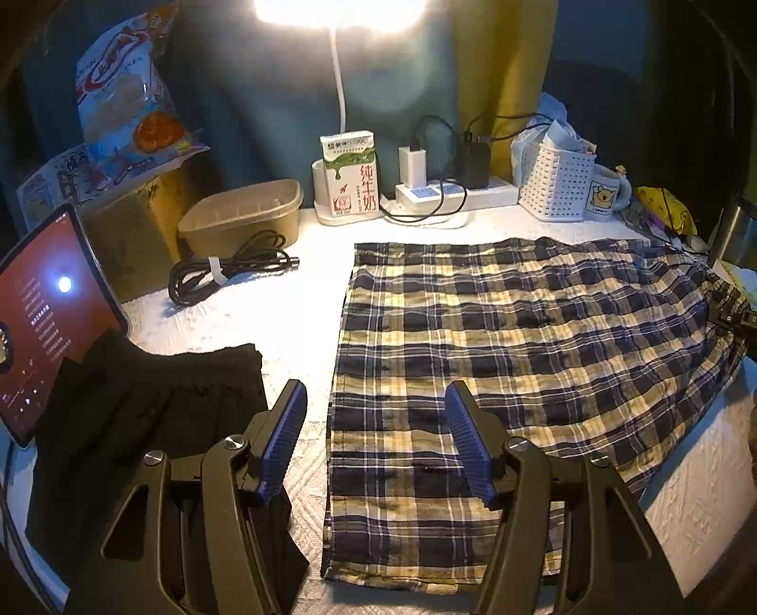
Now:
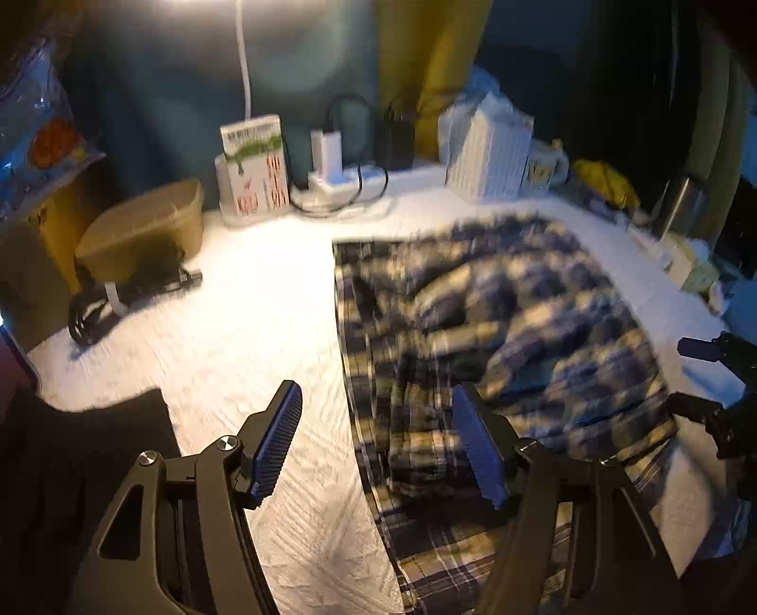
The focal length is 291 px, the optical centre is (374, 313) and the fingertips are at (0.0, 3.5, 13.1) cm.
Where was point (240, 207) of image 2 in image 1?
[335, 207]
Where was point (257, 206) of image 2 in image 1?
[350, 208]
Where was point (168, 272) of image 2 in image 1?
[268, 254]
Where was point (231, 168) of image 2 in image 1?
[329, 173]
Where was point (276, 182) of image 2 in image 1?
[368, 189]
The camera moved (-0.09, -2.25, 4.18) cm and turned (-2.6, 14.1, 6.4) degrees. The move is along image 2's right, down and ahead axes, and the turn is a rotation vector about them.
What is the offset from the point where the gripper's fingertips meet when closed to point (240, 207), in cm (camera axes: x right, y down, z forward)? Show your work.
Same point in image 1: (335, 207)
Lens distortion: too large to triangulate
Estimated depth ≈ 28.5 cm
Right of the camera ≈ -15.0 cm
Down from the camera ≈ -11.9 cm
From the fingertips = (right, down, depth) − fingertips = (-15.0, -11.9, 28.5) − (0.0, 3.5, 13.1) = (-15.0, -15.4, 15.4) cm
Between the fingers? no
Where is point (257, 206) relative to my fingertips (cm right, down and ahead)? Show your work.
Same point in image 1: (350, 208)
Lens distortion: too large to triangulate
Estimated depth ≈ 29.3 cm
Right of the camera ≈ -13.2 cm
Down from the camera ≈ -12.1 cm
From the fingertips = (right, down, depth) − fingertips = (-13.2, -12.1, 29.3) − (0.0, 3.5, 13.1) = (-13.2, -15.6, 16.2) cm
Between the fingers? no
